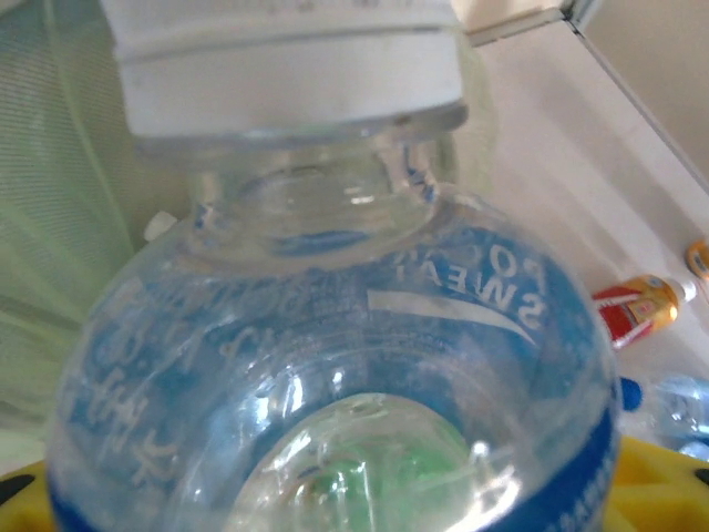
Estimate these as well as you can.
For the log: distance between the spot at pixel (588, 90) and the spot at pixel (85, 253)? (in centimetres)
64.7cm
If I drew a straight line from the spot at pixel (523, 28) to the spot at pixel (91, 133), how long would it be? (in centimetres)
61.5cm
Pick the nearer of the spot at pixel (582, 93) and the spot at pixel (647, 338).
the spot at pixel (647, 338)
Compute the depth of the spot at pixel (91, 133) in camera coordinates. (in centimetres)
31.8cm
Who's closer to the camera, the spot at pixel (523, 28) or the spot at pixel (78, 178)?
the spot at pixel (78, 178)
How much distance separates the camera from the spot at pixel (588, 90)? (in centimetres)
60.7cm
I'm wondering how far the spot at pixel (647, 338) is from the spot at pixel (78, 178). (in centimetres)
57.5cm
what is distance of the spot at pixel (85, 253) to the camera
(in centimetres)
33.1cm
